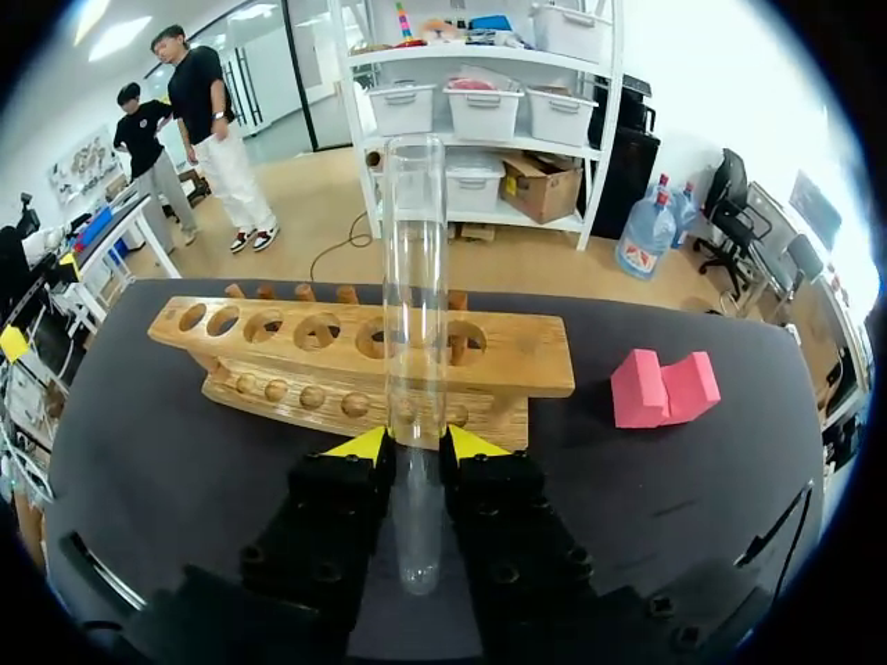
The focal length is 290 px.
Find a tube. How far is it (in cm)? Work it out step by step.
Location: (413, 214)
Edge pixels: (385, 365), (445, 365)
Apparent size = 445 − 385 = 60 px
Actual size ≈ 2.0 cm
Depth = focal length × actual size ÷ apparent size = 290 × 2.0 ÷ 60 = 9.7 cm
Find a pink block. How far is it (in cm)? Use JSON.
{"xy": [639, 388], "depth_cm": 14.1}
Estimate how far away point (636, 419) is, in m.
0.15
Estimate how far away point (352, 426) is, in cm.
16.5
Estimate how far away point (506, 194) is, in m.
1.37
